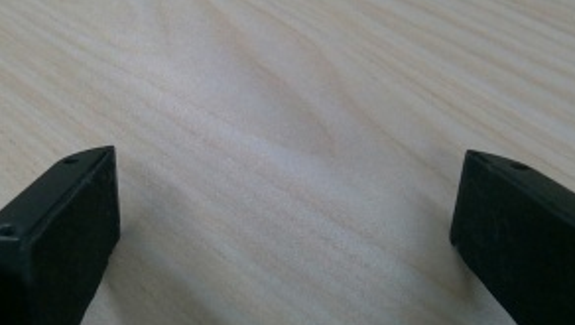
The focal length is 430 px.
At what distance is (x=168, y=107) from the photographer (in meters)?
0.118

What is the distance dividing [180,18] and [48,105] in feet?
0.158

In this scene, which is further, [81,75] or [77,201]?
[81,75]

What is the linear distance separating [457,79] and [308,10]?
1.97 inches

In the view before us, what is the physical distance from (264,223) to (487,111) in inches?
2.81

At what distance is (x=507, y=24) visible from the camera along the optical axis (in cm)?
14.2

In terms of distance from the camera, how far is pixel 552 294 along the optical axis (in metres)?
0.068

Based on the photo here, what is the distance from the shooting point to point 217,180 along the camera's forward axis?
110 mm

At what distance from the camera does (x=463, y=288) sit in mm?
104

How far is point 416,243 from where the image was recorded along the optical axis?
0.108 meters

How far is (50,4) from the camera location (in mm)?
130

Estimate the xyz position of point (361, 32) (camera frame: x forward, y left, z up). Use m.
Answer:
(0.135, -0.023, 0.041)

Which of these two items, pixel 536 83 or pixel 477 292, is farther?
pixel 536 83

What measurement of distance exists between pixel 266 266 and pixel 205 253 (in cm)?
1.5

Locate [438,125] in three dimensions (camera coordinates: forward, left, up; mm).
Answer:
(123, -41, 11)

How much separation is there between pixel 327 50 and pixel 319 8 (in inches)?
0.67

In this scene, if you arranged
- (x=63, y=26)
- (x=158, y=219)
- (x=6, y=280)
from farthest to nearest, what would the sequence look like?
1. (x=63, y=26)
2. (x=158, y=219)
3. (x=6, y=280)

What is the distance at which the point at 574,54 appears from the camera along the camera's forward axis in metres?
0.138

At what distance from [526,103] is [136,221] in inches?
4.44

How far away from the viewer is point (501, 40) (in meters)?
0.138

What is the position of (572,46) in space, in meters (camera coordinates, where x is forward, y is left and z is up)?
(0.139, -0.087, 0.036)

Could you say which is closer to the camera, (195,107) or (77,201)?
(77,201)

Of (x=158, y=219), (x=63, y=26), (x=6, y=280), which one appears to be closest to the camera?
(x=6, y=280)
